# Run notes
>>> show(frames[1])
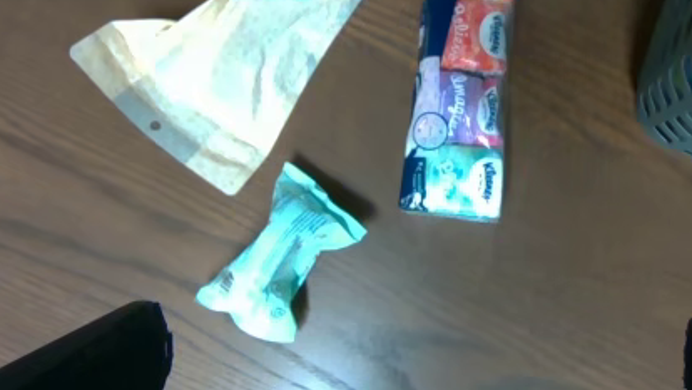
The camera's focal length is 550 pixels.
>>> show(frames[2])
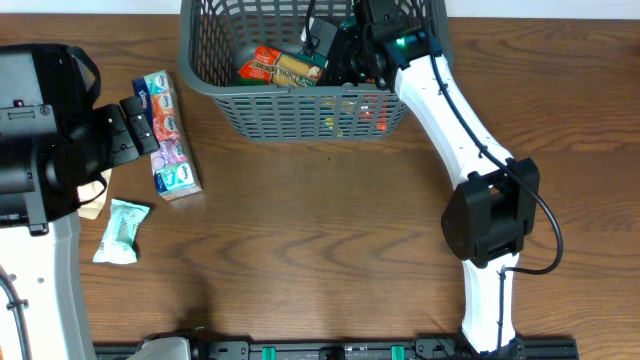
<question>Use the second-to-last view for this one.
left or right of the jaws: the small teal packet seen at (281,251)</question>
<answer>The small teal packet seen at (281,251)? left.</answer>
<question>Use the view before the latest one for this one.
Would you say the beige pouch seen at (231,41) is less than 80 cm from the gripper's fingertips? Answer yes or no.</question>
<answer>Yes.</answer>
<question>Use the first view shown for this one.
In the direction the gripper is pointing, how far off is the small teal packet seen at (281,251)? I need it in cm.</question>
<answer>Something like 24.8 cm.</answer>
